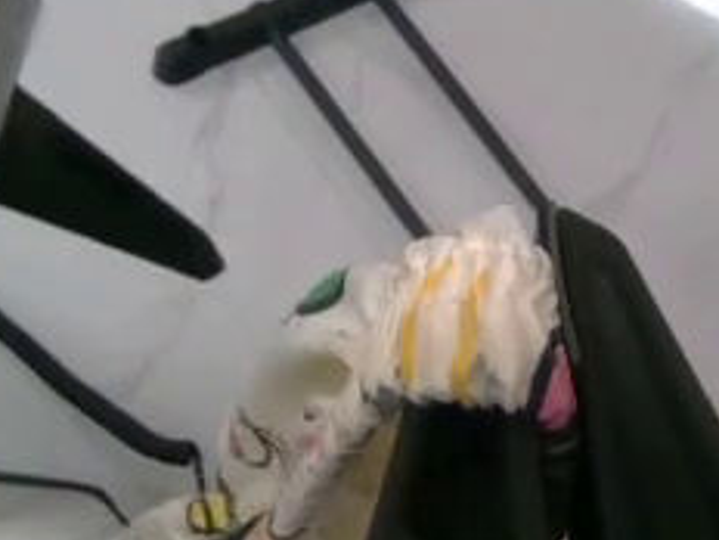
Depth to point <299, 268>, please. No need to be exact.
~1.07 m
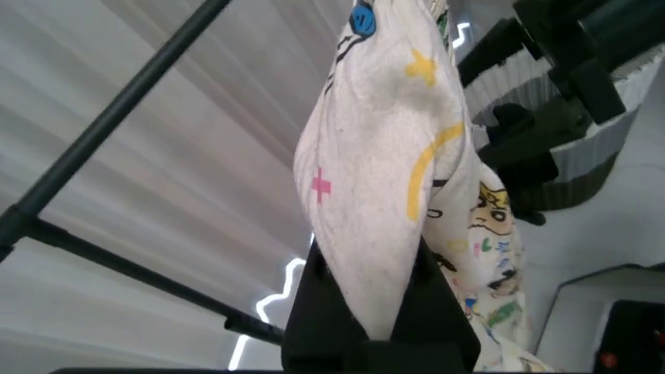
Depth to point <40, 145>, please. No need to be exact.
~0.80 m
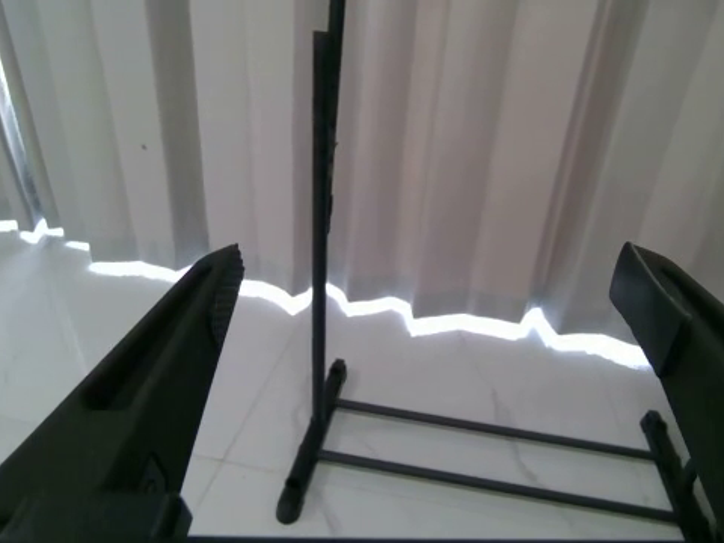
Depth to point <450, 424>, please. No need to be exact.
~1.05 m
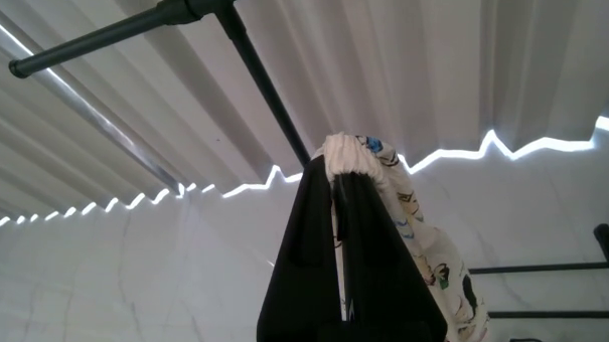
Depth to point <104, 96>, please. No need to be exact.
~1.25 m
